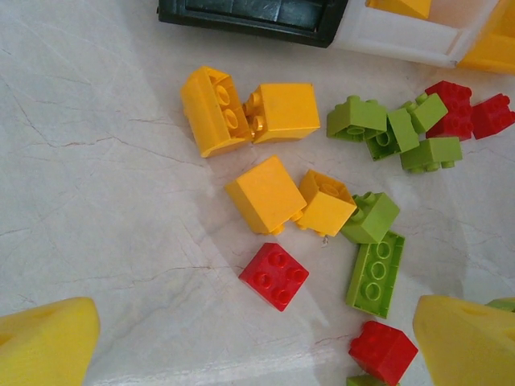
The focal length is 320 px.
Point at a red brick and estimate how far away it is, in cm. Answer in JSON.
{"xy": [274, 276], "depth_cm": 19.9}
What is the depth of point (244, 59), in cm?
23.4
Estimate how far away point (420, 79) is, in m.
0.29
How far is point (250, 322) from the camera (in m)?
0.21
